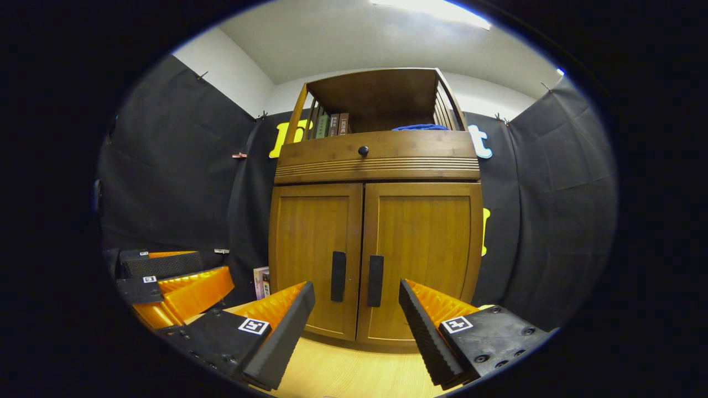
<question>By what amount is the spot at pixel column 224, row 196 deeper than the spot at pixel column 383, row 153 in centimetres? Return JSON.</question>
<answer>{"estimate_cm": 42.0}</answer>
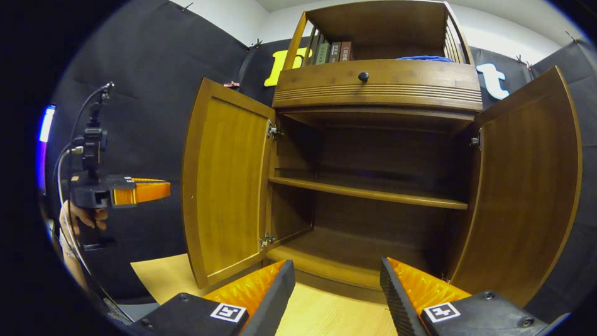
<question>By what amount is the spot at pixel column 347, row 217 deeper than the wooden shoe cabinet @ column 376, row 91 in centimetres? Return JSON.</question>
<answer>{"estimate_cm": 41.6}</answer>
